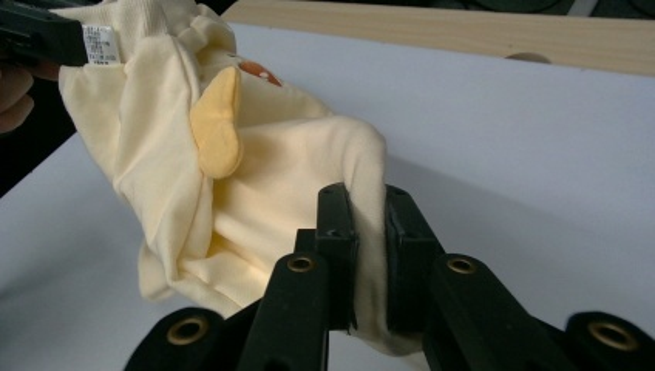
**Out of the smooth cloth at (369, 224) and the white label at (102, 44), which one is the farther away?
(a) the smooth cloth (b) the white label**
(b) the white label

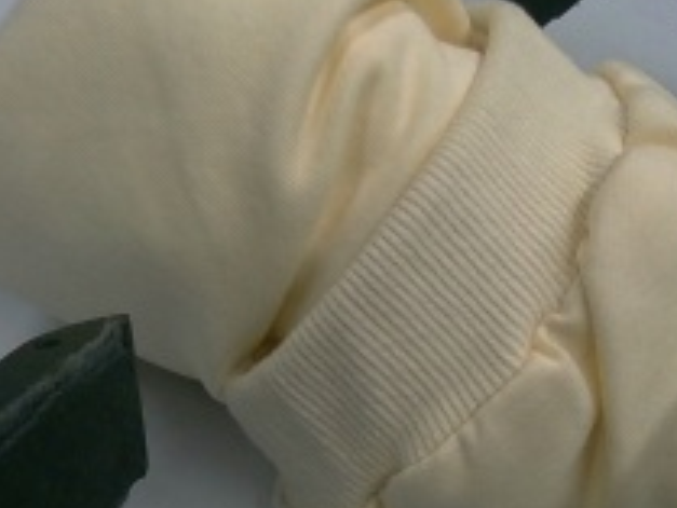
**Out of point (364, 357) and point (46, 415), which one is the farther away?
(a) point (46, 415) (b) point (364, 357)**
(b) point (364, 357)

